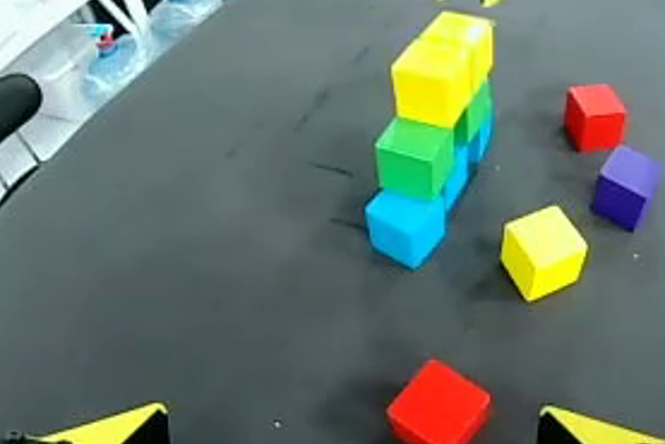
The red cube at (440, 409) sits 187 mm from the camera.
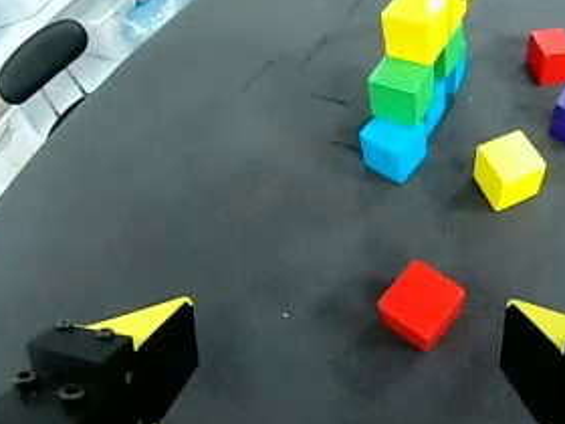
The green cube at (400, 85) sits 236 mm from the camera.
